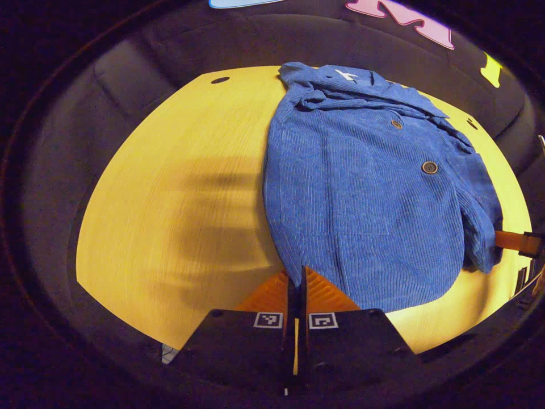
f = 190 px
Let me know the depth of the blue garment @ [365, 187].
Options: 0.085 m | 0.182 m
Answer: 0.182 m
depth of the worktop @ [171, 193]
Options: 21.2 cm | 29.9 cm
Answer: 21.2 cm
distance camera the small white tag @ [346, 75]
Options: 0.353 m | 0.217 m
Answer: 0.353 m
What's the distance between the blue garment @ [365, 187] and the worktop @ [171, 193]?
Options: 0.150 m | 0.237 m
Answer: 0.237 m
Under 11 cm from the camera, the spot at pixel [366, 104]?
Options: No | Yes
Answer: No
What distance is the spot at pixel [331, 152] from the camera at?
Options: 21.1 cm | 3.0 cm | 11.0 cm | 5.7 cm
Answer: 21.1 cm
